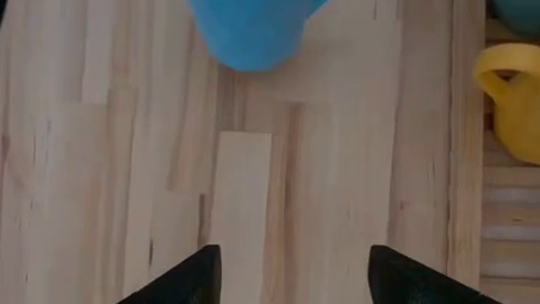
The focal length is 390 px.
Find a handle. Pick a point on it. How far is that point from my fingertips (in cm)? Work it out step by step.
Where the fingertips would meet: at (303, 266), depth ≈ 11.0 cm
Handle: at (520, 57), depth ≈ 19.9 cm
Ahead = object depth - fingertip depth = 19.9 - 11.0 = 8.9 cm
Right of the fingertips ≈ 12.2 cm
Down from the fingertips ≈ -9.3 cm
Total distance = sqrt(ahead^2 + right^2 + down^2) = sqrt(8.9^2 + 12.2^2 + (-9.3)^2) = 17.7 cm
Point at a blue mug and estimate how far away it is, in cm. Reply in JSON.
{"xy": [253, 14], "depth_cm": 20.3}
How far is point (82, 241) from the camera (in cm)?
31.8
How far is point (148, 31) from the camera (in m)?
0.31
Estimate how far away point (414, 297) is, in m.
0.08
